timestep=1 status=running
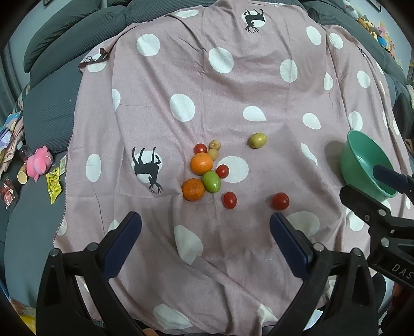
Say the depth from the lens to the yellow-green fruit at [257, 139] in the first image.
0.340 meters.
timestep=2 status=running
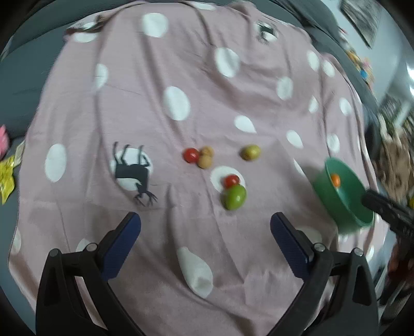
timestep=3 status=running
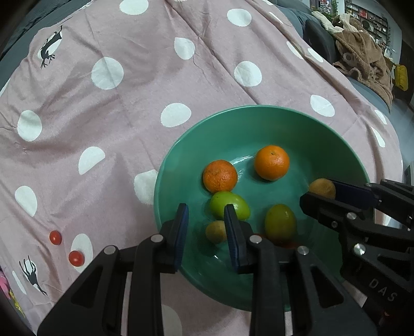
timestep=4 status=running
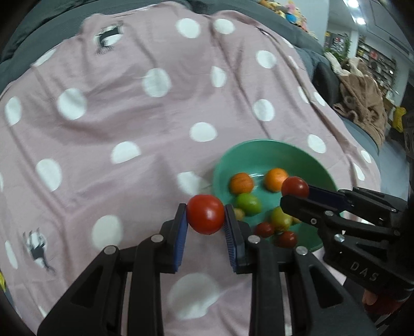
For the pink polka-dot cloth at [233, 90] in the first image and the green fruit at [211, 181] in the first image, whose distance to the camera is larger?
The pink polka-dot cloth.
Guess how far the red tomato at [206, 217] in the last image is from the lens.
0.102 meters.
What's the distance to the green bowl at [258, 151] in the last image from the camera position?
0.279 meters.
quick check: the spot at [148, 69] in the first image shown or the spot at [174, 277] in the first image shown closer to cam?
The spot at [174, 277] in the first image shown.
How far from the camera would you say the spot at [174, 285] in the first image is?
0.192 meters.
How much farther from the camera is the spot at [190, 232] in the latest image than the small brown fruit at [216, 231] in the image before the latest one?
0.082 meters.
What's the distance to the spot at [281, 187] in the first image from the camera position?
0.287 meters.
